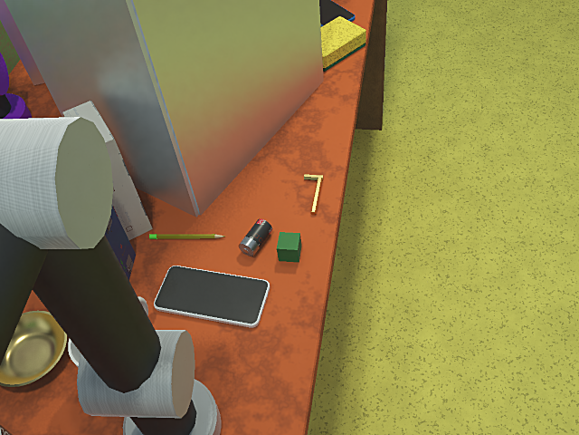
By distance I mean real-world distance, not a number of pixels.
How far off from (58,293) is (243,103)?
52.8 cm

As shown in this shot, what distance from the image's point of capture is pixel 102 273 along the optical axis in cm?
43.0

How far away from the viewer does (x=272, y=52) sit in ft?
2.958

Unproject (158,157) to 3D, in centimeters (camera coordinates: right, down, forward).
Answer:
(-18.1, -8.3, 83.6)

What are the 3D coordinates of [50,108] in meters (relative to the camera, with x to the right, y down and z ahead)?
(-0.436, -0.199, 1.101)

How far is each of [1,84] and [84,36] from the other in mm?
359

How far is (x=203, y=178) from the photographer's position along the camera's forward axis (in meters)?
0.873

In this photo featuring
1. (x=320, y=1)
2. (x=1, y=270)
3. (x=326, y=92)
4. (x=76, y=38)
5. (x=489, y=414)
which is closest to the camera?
(x=1, y=270)

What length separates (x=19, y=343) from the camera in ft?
2.582

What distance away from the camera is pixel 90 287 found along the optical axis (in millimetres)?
425

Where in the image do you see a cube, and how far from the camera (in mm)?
(289,246), 817 mm

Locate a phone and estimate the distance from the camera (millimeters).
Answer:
(213, 295), 803 millimeters

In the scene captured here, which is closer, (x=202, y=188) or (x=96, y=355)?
(x=96, y=355)

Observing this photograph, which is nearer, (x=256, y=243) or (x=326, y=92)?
(x=256, y=243)

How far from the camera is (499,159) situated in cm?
182.2

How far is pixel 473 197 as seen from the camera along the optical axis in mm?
1737

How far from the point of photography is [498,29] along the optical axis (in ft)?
7.322

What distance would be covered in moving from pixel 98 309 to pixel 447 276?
1.262 meters

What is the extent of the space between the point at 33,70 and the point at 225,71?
497 mm
